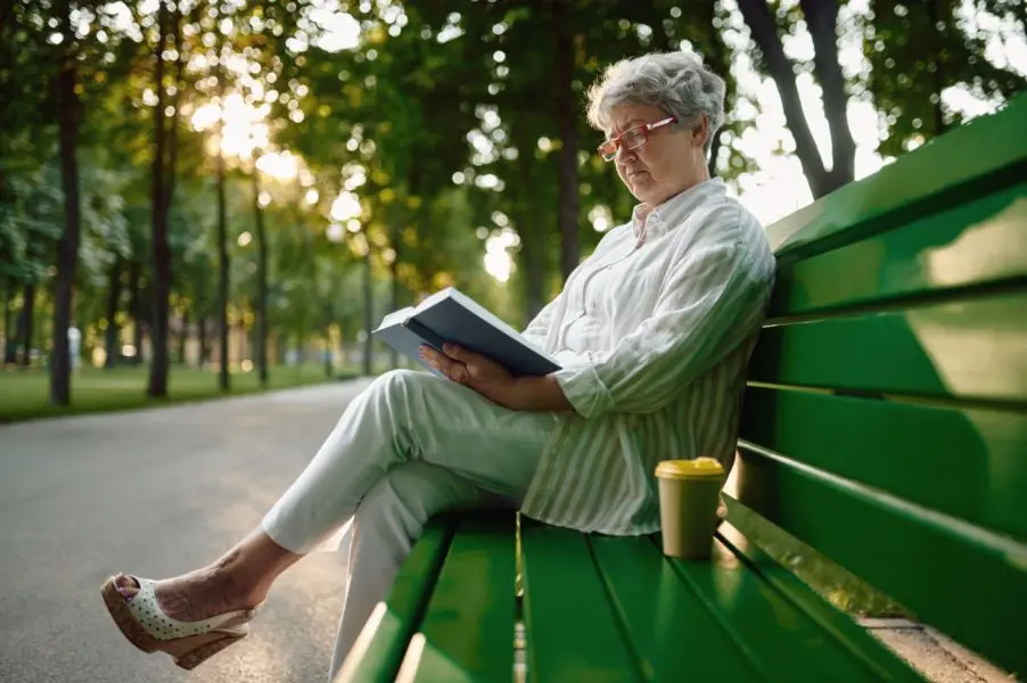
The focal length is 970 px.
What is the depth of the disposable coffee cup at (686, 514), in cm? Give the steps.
Endpoints: (690, 459), (690, 559)
Physical size ~ 21.8 cm
Apparent size = 559 - 459 = 100 px
Depth = focal length * physical size / apparent size = 970 * 21.8 / 100 = 211.5 cm
